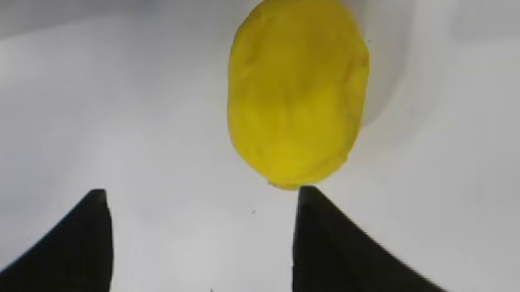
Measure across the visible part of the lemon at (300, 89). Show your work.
True size ≈ 4.6 cm
Edge pixels: (230, 87), (365, 91)
Size in pixels = √((365 - 230)² + (91 - 87)²) = 135 px
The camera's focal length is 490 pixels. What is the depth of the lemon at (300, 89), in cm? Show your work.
Distance from the camera = focal length × true size / size in pixels = 490 × 4.6 / 135 = 16.7 cm
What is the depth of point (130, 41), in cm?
23.2
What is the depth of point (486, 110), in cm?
17.9
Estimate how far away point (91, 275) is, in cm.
10.0
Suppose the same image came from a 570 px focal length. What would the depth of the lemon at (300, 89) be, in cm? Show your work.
Distance from the camera = focal length × true size / size in pixels = 570 × 4.6 / 135 = 19.4 cm
